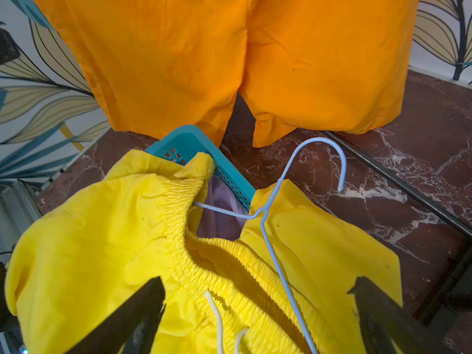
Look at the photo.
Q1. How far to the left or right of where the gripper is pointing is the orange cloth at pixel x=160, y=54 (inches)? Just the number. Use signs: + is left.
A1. 6.1

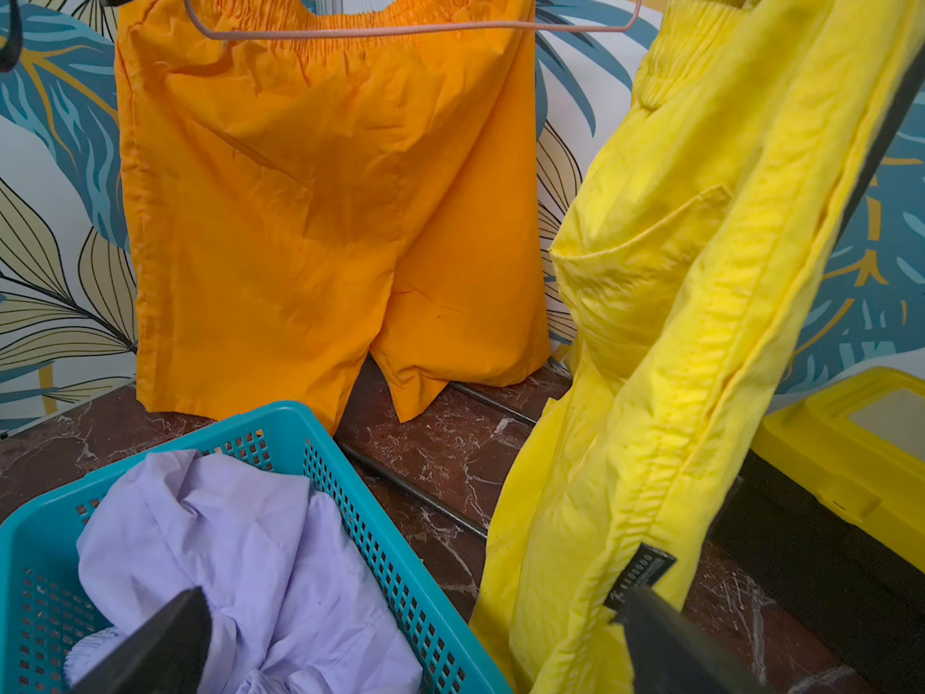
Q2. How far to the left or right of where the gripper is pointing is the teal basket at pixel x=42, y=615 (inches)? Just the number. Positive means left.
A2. 10.9

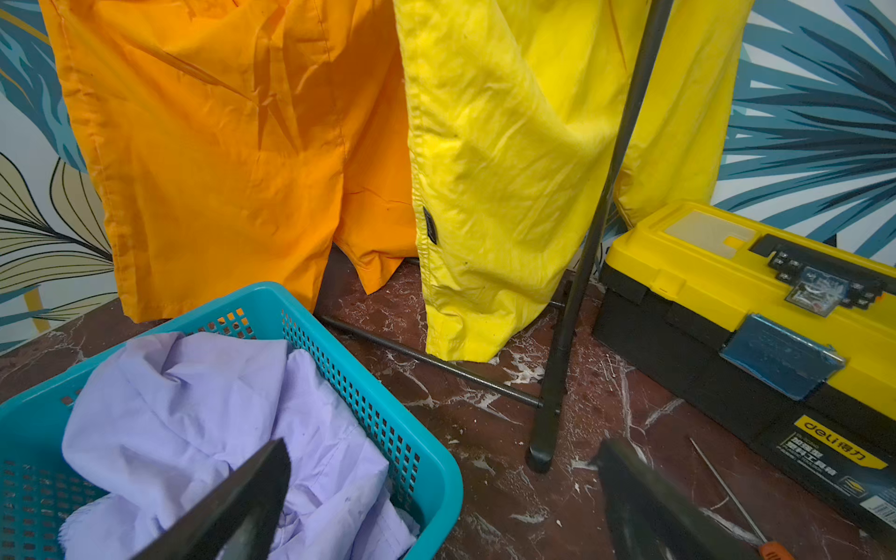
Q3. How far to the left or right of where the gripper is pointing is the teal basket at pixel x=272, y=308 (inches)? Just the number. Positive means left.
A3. 8.6

